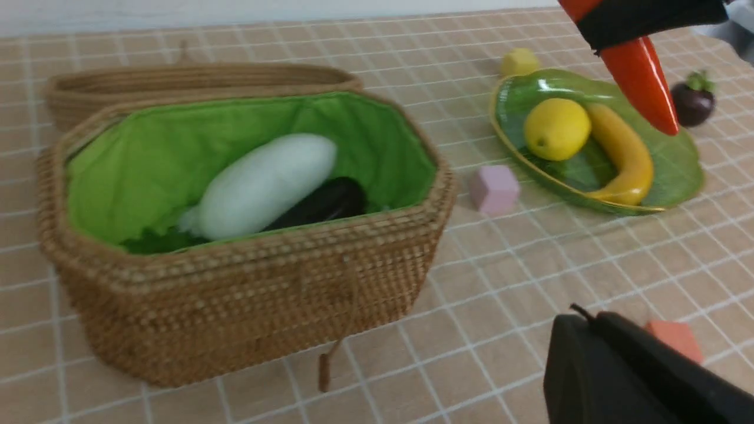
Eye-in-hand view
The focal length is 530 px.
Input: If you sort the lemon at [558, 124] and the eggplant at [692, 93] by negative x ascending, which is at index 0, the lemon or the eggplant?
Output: the eggplant
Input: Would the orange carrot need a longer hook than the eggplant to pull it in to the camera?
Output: no
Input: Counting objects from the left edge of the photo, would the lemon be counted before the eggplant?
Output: yes
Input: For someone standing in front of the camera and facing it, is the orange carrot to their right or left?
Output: left
